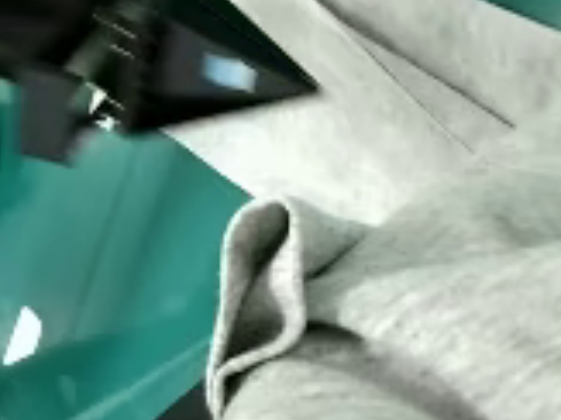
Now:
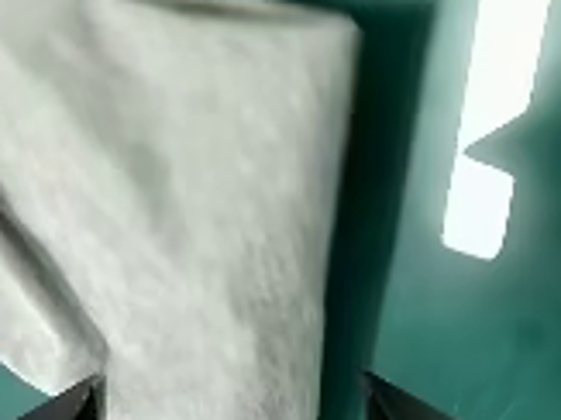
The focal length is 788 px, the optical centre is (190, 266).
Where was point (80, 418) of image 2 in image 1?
on the gripper
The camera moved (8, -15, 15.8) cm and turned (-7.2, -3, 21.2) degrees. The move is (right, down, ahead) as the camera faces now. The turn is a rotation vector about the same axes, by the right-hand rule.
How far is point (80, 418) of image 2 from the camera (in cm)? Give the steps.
Match in image 1: it moves with the camera, so can't triangulate
Estimated depth ≈ 14.9 cm
